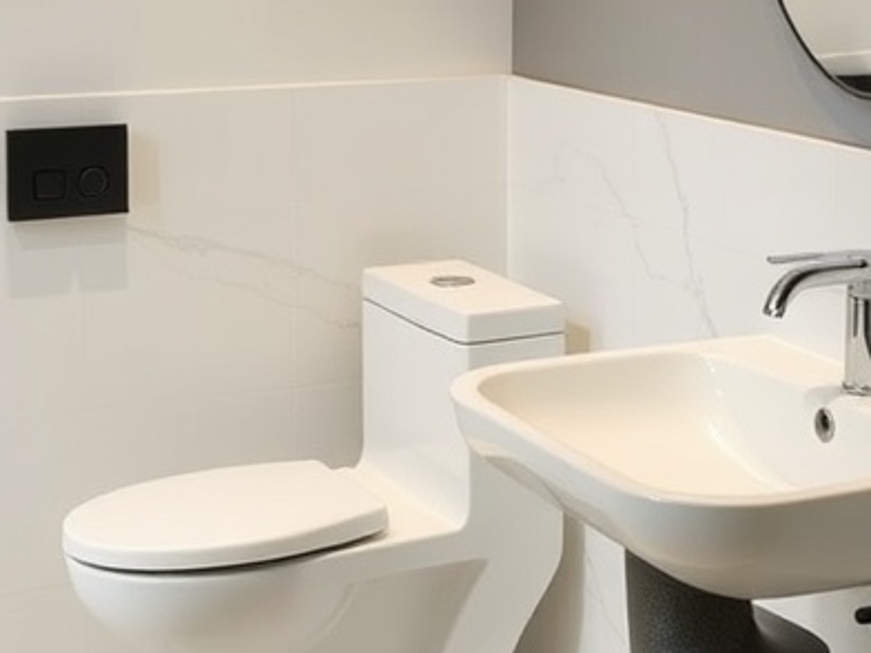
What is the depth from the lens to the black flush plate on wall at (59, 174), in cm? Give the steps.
Opposite edges: (5, 173), (129, 173)
True span across the view ≈ 16.8 cm
Span in the image = 129 - 5 = 124 px
Focal length ≈ 2070 px
Distance from the camera = focal length * true span / span in the image = 2070 * 16.8 / 124 = 280.5 cm
